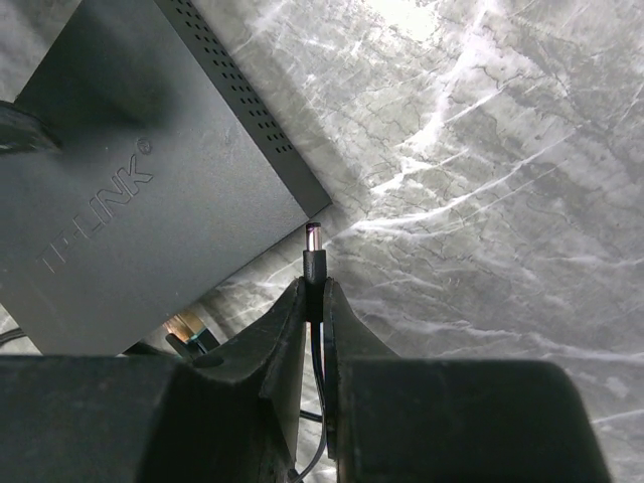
* **depth to the spot at pixel [583, 74]:** 110mm
* **distance from camera to the spot at pixel [488, 67]:** 117mm
* **depth order the spot at pixel [69, 105] vs the spot at pixel [86, 447] - farther:** the spot at pixel [69, 105]
* **viewer distance to the spot at pixel [426, 259]:** 144mm
* **Euclidean distance the spot at pixel [426, 259] to the spot at pixel [86, 447]:** 127mm
* **Distance (the spot at pixel [583, 74], the spot at pixel [586, 318]):** 78mm
